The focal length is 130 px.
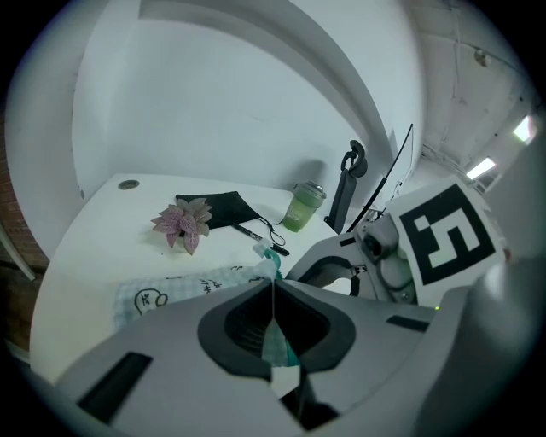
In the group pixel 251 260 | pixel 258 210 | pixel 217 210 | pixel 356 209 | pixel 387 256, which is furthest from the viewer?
pixel 356 209

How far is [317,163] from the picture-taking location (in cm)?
79.5

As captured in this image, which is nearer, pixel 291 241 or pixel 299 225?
pixel 291 241

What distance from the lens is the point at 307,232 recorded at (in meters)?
0.417

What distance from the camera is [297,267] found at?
13.7cm

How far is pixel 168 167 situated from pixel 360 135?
1.285 meters

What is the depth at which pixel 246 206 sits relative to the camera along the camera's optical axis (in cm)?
38.5

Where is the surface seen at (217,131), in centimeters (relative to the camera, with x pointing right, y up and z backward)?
(-21.0, 33.5, -42.3)

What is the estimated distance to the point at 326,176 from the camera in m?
0.918

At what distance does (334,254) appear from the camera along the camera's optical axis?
0.119 metres

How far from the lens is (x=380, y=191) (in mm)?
979

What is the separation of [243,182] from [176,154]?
1.059 ft

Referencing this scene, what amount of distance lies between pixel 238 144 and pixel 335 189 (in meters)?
0.940

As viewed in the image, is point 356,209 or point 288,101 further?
point 356,209

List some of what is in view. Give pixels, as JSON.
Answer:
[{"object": "pencil pouch", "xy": [171, 290]}]

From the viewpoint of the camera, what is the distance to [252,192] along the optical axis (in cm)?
51.2

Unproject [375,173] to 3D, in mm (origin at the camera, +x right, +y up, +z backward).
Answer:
(1314, 557, -1335)

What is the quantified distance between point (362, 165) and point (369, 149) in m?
0.678
